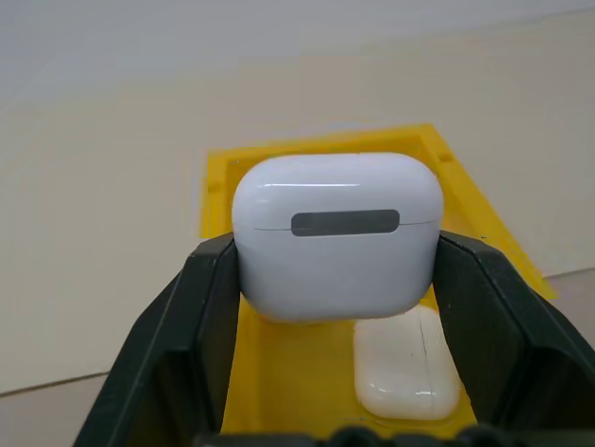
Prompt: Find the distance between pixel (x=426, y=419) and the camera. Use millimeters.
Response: Around 134 millimeters

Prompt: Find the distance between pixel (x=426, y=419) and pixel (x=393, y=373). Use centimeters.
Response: Around 1.9 centimeters

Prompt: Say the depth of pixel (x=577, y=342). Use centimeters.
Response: Around 6.0 centimeters

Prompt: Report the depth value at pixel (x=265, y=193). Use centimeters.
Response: Around 8.3 centimeters

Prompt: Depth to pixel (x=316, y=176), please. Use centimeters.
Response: Around 8.4 centimeters

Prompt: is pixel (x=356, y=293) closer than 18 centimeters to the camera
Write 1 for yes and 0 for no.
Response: 1

